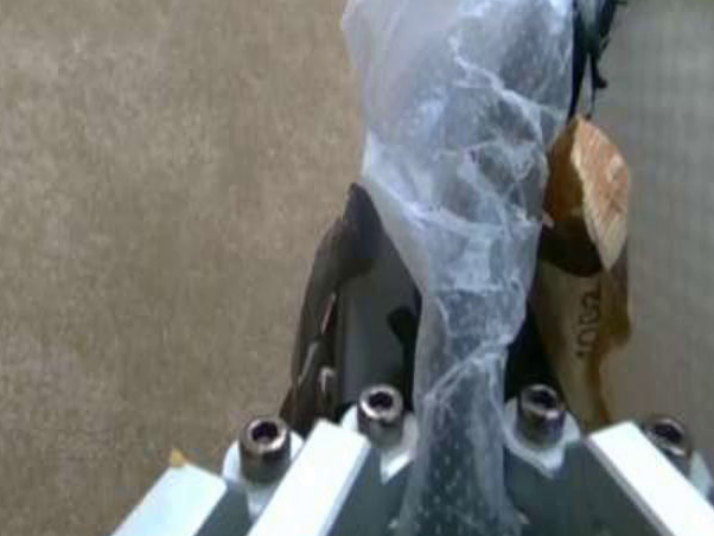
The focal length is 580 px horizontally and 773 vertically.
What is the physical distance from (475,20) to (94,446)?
0.380m

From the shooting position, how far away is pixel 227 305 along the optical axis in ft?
1.647

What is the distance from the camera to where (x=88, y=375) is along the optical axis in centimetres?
43.5

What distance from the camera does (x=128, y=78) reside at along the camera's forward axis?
607 millimetres

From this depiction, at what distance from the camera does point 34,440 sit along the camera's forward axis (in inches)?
15.71

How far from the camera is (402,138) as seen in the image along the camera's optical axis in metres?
0.130

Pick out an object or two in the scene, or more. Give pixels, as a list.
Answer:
- wooden stick [585, 244]

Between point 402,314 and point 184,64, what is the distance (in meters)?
0.571

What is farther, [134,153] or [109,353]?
[134,153]

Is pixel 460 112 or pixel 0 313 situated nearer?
pixel 460 112

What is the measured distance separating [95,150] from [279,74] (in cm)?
22.9

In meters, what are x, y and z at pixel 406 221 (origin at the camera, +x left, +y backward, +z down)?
(-0.010, -0.121, -0.007)

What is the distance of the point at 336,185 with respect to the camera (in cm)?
61.9

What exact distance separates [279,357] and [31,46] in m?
0.361

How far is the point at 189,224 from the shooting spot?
535 mm

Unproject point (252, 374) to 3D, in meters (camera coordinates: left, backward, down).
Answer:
(0.086, -0.475, 0.065)

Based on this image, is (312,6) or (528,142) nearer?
(528,142)

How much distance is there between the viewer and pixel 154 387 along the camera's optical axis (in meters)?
0.445
